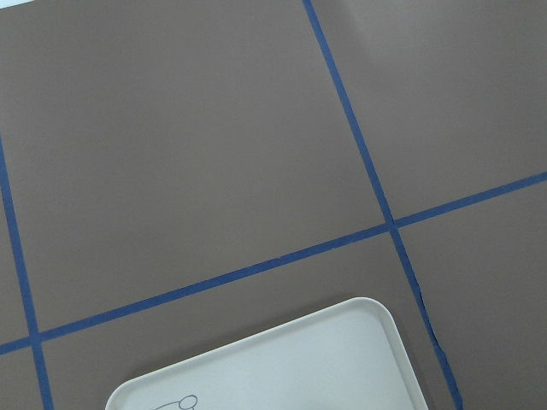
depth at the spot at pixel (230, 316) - 42.5 cm.
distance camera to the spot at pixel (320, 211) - 45.1 cm.
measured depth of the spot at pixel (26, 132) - 45.9 cm.
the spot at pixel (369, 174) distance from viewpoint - 46.2 cm.
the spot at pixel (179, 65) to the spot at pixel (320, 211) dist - 24.5 cm.
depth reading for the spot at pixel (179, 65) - 48.3 cm.
